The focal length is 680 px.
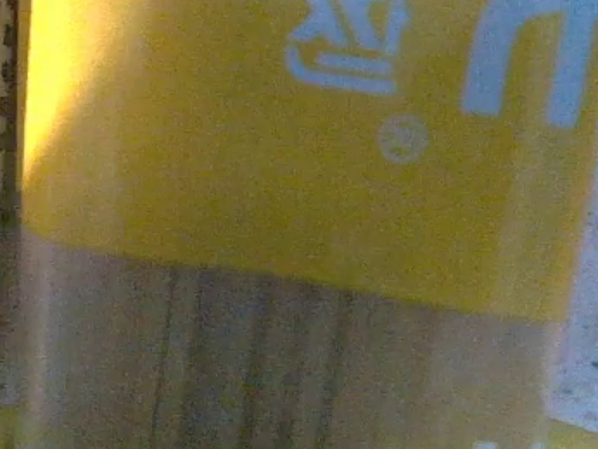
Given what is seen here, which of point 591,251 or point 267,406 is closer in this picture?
point 267,406

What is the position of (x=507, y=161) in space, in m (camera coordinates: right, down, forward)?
(0.018, -0.005, 0.060)

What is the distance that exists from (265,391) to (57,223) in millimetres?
24

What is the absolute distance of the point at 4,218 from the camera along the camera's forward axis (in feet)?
0.254

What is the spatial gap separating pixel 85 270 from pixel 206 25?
0.024 m

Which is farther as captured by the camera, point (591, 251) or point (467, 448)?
point (591, 251)

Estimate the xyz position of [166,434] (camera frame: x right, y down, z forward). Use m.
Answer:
(-0.012, 0.019, 0.061)

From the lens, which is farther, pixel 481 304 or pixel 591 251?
pixel 591 251

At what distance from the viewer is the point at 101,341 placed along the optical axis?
0.197 ft

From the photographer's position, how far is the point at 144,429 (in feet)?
0.200

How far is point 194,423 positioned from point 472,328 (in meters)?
0.026

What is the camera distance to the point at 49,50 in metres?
0.058

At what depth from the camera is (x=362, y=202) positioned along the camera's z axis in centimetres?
6.0

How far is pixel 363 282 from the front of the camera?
6.1 centimetres

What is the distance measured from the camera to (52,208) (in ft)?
0.196

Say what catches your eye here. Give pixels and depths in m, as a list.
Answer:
- yellow box (327, 75): 0.058 m

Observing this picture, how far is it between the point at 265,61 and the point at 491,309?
1.16 inches

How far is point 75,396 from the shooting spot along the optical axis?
0.061 metres
